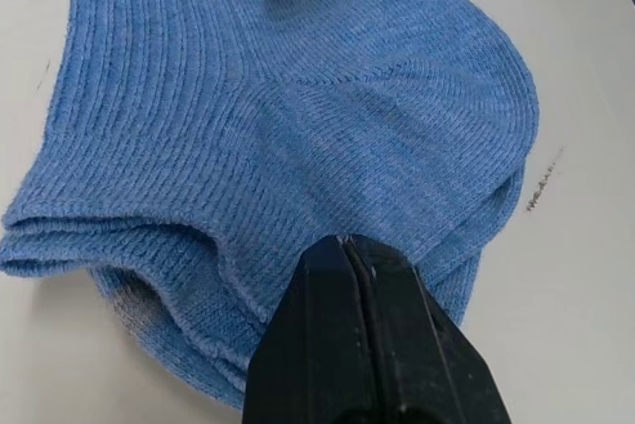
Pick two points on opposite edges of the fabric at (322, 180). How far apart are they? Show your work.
Actual span ~ 9.3 cm
Edge pixels: (50, 104), (500, 230)
Apparent span = sqrt((500 - 50)**2 + (230 - 104)**2) = 467 px
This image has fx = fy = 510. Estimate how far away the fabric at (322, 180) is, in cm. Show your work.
Depth = focal length * actual span / apparent span = 510 * 9.3 / 467 = 10.2 cm
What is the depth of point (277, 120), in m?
0.11
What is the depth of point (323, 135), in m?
0.11
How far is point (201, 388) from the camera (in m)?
0.09
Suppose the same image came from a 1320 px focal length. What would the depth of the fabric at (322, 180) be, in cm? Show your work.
Depth = focal length * actual span / apparent span = 1320 * 9.3 / 467 = 26.3 cm
